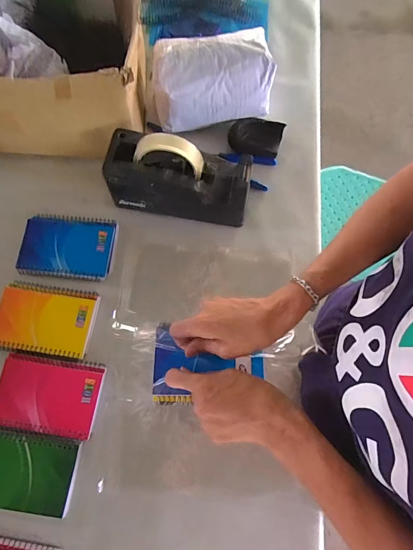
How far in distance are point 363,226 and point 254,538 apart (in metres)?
0.372

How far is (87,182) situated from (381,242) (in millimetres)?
430

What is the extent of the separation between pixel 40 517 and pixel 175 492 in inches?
6.21

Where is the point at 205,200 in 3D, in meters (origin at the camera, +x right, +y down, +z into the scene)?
(-0.001, -0.103, 0.473)

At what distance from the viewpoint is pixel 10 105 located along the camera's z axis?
0.430 metres

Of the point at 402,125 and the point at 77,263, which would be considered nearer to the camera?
the point at 77,263

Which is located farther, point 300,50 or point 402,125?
point 402,125

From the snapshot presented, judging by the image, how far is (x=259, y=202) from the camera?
21.33 inches

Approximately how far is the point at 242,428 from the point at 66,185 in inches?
17.25

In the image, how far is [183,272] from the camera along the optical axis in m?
0.511

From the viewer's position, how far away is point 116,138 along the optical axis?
457mm

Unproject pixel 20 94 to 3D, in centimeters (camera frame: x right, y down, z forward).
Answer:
(-22.3, -21.7, 41.2)

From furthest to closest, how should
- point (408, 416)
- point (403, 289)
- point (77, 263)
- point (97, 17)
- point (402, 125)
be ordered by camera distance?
point (402, 125) > point (97, 17) > point (77, 263) > point (403, 289) > point (408, 416)

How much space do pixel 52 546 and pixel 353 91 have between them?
1869 millimetres

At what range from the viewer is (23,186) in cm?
53.5

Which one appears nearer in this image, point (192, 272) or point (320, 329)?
point (320, 329)

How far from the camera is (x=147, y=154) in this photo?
447 mm

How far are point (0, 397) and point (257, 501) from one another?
1.122 feet

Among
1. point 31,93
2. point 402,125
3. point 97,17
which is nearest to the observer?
point 31,93

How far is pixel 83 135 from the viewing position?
0.485 m

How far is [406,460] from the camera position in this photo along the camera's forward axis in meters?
0.214

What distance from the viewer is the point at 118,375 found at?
17.66 inches

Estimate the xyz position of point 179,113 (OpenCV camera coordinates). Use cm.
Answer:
(-4.2, -24.6, 52.7)
